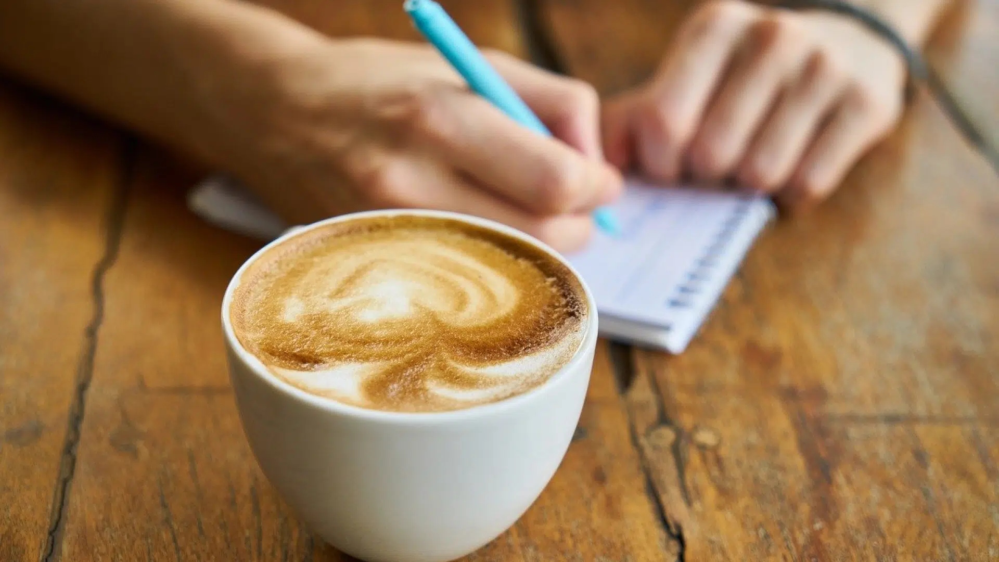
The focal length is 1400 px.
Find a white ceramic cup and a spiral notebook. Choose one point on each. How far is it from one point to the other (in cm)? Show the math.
White ceramic cup: at (408, 453), depth ≈ 32.7 cm
Spiral notebook: at (615, 268), depth ≈ 49.7 cm
Gap in the image plane ≈ 7.7 cm
Depth gap = 49.7 − 32.7 = 17.0 cm
Total distance = √(gap in the image plane² + depth gap²) = √(7.7² + 17.0²) = 18.7 cm
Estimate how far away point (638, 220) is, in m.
0.54
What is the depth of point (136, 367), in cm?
43.5
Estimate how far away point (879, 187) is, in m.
0.59
